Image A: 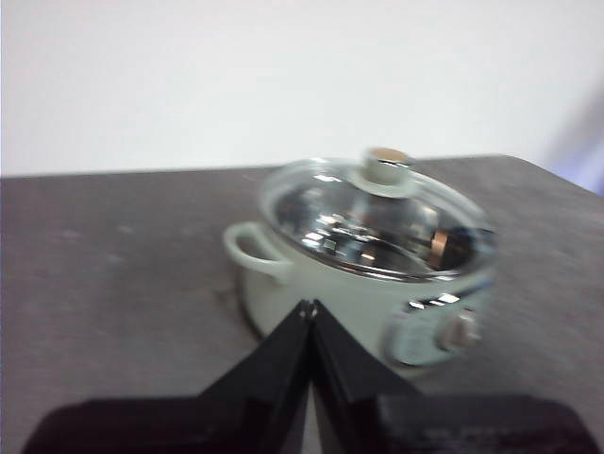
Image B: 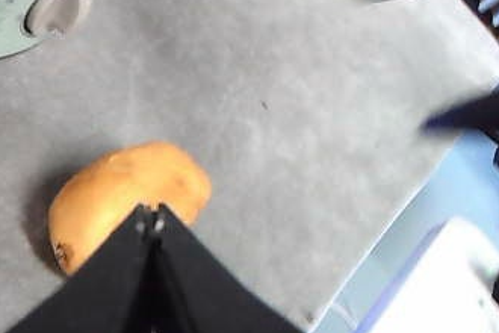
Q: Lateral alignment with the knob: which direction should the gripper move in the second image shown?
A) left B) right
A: A
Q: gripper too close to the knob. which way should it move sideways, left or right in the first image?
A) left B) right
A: A
